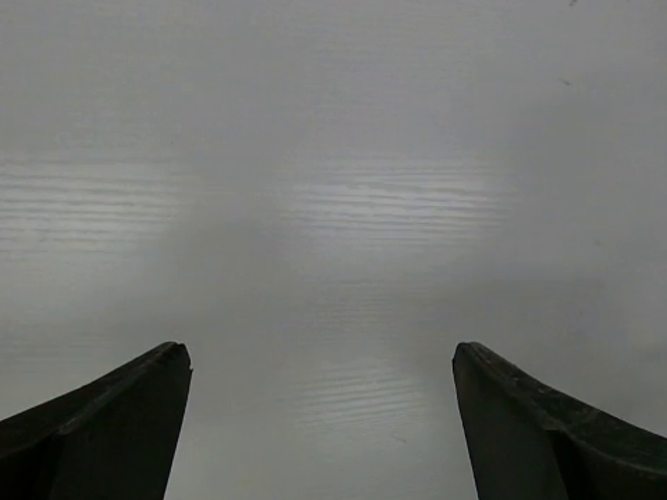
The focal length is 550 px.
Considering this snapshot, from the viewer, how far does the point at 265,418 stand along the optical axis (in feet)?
1.019

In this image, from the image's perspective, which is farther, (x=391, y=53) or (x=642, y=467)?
(x=391, y=53)

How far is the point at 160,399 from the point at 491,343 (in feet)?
0.874

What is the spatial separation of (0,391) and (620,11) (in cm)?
43.4

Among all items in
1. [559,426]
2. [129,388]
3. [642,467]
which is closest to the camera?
[642,467]

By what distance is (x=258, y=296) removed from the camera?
30.9cm

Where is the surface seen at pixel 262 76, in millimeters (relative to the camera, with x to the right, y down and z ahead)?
(-38, -94, 306)

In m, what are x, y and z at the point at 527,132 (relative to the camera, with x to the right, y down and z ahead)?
(0.123, -0.074, 0.350)

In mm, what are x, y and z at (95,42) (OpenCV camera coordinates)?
(-119, -104, 284)

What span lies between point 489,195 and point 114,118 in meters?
0.220

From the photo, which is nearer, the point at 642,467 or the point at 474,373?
the point at 642,467

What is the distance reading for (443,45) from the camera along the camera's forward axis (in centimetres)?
33.4

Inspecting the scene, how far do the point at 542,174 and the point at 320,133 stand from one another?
14.8 cm

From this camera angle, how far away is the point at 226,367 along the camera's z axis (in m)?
0.304

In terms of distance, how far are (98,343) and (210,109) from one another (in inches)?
5.41

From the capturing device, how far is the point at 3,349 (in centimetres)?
27.5

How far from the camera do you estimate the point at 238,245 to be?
305 millimetres

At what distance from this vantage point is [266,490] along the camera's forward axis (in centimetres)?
31.2

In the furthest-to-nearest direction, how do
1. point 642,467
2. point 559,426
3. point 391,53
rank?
point 391,53
point 559,426
point 642,467

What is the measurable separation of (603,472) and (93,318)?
27.3 centimetres

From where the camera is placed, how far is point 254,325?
308mm

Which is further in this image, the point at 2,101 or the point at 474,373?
the point at 2,101

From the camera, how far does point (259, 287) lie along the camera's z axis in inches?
12.15
